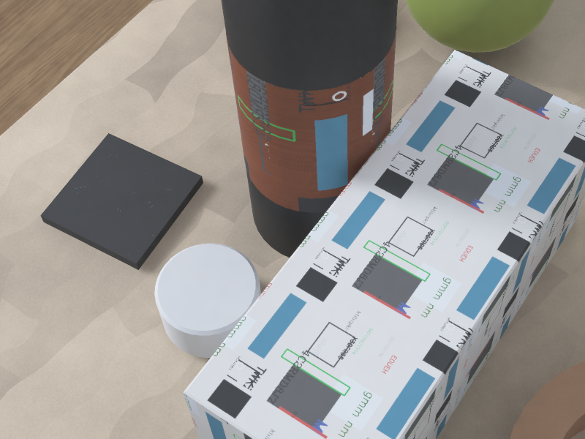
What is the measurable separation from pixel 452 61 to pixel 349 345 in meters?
0.132

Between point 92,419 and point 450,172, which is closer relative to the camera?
point 450,172

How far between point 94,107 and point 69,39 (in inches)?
51.52

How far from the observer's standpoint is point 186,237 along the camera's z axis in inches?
17.54

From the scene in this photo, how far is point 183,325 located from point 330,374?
3.36 inches

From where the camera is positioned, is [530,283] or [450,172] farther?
[530,283]

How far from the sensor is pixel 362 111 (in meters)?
0.357

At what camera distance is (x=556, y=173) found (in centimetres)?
37.0

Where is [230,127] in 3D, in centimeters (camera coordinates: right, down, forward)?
(-2.9, -4.4, 47.8)

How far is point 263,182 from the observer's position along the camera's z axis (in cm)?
39.9

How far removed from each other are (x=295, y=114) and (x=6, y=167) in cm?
18.1

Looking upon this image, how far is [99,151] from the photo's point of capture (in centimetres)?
46.7

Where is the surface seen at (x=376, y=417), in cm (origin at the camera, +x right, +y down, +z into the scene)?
(2.7, 6.3, 32.2)

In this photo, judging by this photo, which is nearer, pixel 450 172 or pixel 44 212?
pixel 450 172

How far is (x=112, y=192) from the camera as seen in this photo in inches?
17.86

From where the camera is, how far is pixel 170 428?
398mm

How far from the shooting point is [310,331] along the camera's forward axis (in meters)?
0.340
